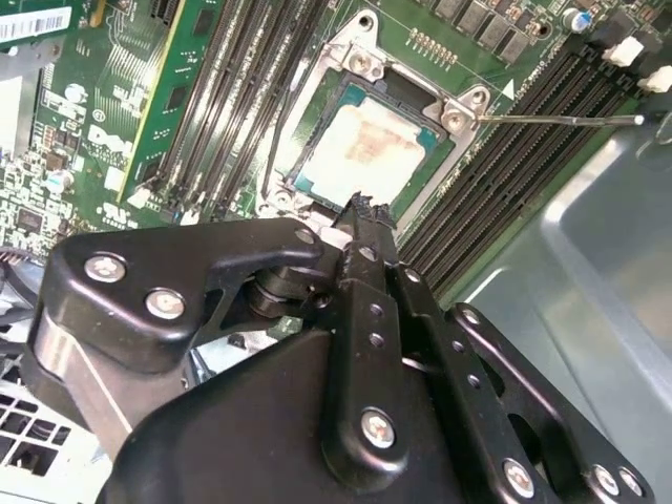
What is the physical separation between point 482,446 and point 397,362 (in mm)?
20

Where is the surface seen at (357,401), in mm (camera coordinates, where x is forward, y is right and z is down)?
(65, 4, 24)

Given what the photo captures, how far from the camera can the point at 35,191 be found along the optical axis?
20.2cm

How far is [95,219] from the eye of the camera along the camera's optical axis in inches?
8.31

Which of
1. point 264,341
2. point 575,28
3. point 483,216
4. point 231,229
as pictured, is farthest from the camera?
point 264,341

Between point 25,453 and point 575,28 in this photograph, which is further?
point 25,453

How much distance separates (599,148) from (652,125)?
21 mm

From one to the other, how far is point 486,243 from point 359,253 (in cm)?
11.6

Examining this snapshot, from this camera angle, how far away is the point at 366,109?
0.171 m

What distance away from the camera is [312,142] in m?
0.184

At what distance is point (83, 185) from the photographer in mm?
200

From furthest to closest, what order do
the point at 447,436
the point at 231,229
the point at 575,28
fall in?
the point at 575,28, the point at 231,229, the point at 447,436

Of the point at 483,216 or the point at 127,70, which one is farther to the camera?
the point at 483,216

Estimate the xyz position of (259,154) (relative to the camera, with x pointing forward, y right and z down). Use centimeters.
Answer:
(18.8, -3.3, -4.3)

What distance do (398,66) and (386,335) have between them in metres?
0.121

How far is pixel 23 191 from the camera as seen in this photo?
202 mm

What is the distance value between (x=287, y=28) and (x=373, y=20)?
3.3cm

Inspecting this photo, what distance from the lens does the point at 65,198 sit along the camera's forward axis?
20.4 centimetres

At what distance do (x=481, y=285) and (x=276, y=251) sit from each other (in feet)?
0.513

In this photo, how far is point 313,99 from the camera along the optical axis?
0.572ft

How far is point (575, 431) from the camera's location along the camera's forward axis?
0.090 meters

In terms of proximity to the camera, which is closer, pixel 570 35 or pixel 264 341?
pixel 570 35

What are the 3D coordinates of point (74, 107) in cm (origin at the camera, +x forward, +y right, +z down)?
(17.8, -11.2, -6.2)
